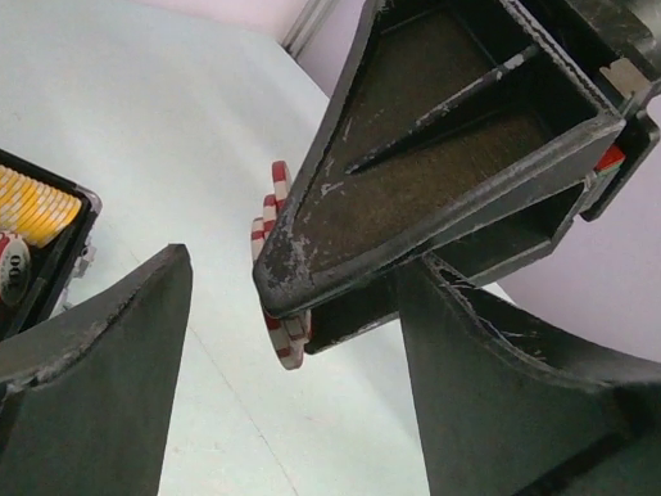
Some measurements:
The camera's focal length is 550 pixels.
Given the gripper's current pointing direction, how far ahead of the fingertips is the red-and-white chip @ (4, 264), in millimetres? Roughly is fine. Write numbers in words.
sixty-three millimetres

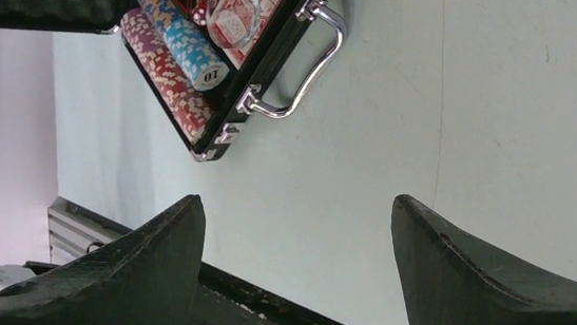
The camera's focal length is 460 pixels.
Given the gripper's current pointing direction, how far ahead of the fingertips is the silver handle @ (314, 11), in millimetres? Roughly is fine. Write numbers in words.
two hundred twenty-five millimetres

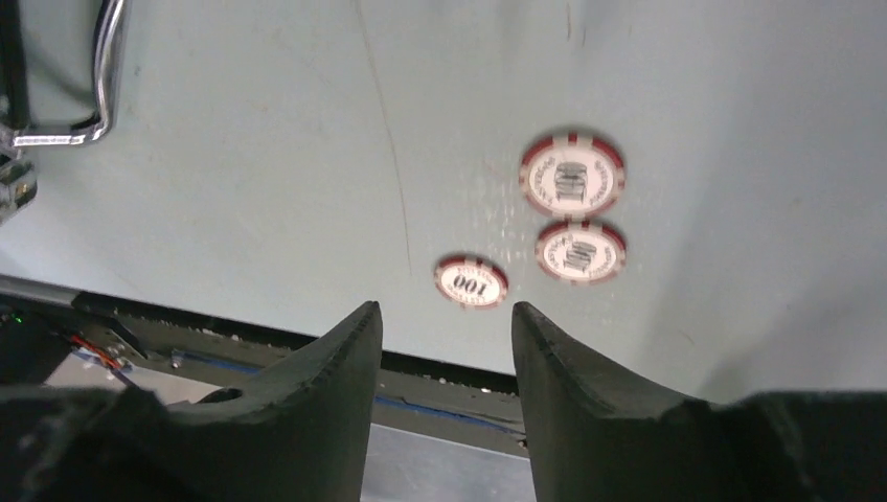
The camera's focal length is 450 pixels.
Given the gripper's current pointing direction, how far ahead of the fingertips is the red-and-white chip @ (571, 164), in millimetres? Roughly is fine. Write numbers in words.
fifty-two millimetres

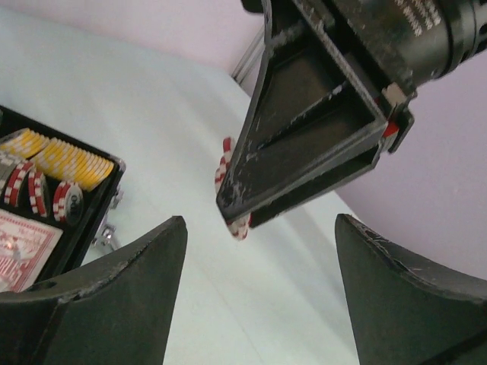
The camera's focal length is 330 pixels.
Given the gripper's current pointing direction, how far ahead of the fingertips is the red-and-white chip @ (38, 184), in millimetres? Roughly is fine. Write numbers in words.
seventy-nine millimetres

